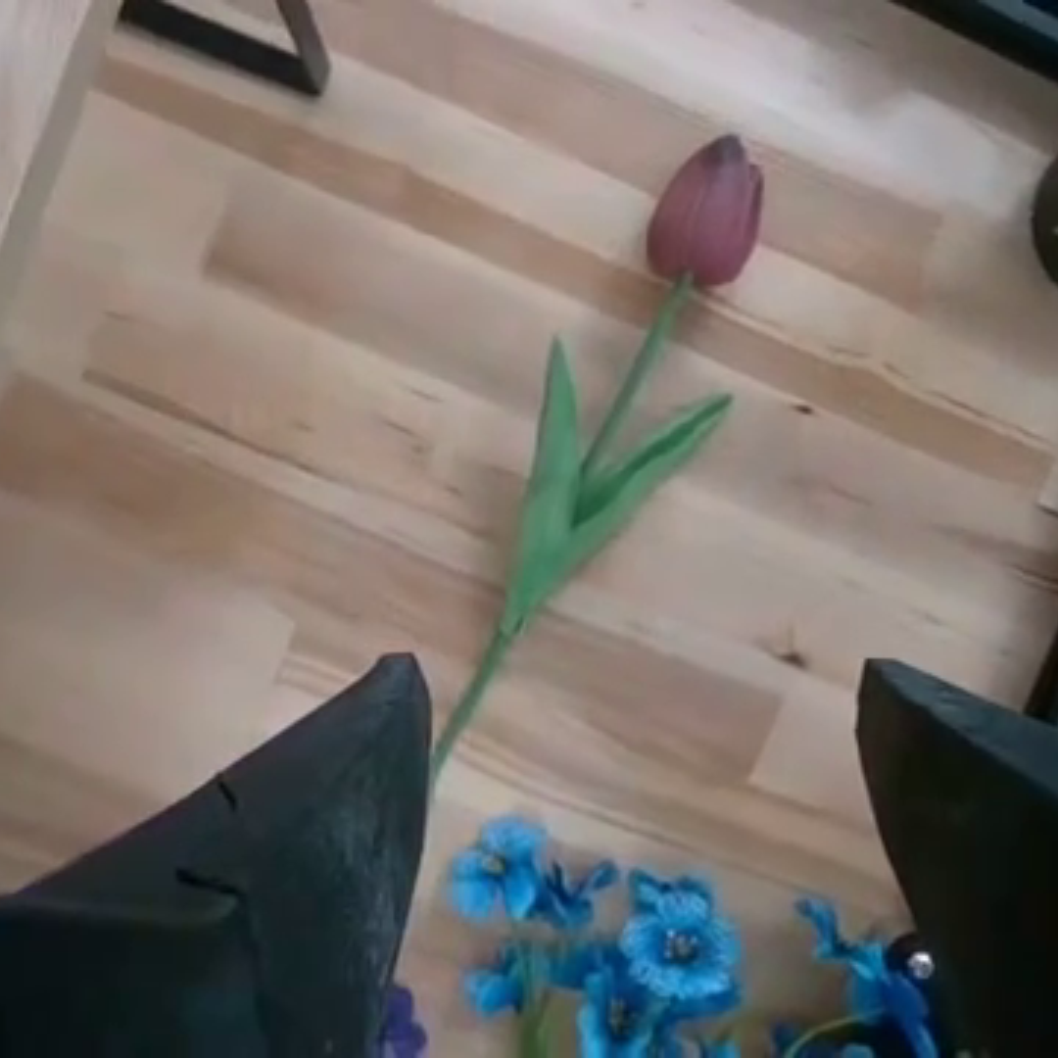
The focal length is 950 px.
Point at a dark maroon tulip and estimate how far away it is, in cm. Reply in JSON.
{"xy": [706, 221], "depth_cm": 30.7}
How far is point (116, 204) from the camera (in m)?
0.31
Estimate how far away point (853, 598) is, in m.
0.35
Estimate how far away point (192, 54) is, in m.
0.31
